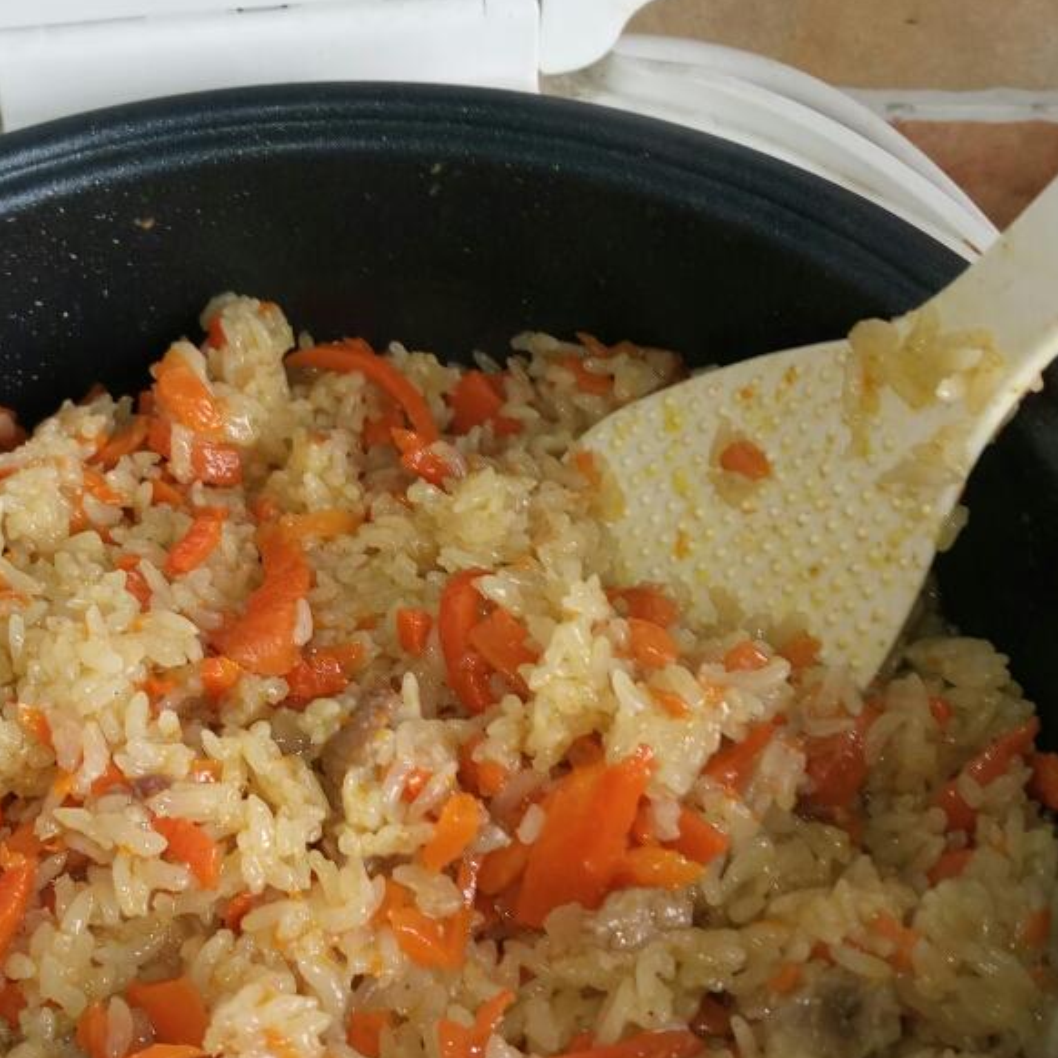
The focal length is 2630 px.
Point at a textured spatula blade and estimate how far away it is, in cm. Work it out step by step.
Pixel: (800, 509)
Edge pixels: (602, 469), (946, 519)
Size in pixels = √((946 − 602)² + (519 − 469)²) = 348 px
True size ≈ 5.0 cm
Distance = focal length × true size / size in pixels = 2630 × 5.0 / 348 = 37.8 cm
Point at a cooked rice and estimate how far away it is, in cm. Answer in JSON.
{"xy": [311, 938], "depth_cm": 34.6}
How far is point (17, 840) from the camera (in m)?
0.359
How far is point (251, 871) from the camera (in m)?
0.351
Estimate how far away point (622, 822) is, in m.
0.355
